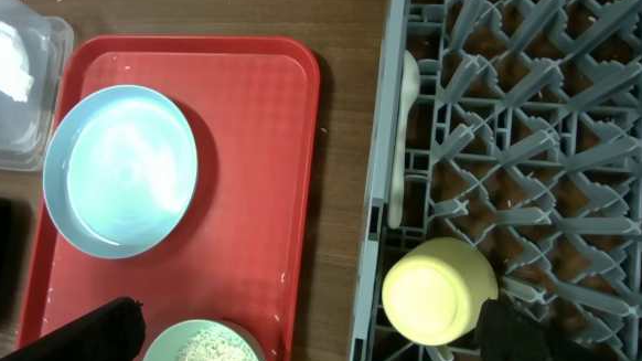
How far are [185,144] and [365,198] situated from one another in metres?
0.208

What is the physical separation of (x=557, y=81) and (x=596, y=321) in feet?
0.648

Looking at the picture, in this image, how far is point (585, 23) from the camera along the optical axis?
33.2 cm

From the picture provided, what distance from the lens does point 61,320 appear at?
37.5 cm

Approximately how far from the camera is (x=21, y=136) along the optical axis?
408 millimetres

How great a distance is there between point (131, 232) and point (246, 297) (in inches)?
5.63

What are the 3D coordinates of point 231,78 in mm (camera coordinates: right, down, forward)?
(-96, -108, 379)

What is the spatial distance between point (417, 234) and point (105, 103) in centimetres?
35.5

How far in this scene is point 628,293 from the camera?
293mm

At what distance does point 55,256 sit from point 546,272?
1.617 feet

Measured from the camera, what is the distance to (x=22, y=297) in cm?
38.9

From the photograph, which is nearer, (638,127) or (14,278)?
(638,127)

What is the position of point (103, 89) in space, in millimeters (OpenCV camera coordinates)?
(-235, -98, 375)

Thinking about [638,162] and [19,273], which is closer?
[638,162]

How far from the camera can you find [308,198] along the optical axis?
35.5 centimetres

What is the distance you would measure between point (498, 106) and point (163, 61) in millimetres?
347

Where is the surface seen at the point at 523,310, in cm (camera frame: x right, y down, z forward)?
(16.2, 10.5, 29.0)

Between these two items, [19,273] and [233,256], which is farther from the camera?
[19,273]

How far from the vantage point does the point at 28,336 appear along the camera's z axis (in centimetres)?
37.1

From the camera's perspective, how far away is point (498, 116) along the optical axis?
324 millimetres

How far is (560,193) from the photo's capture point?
0.322 meters
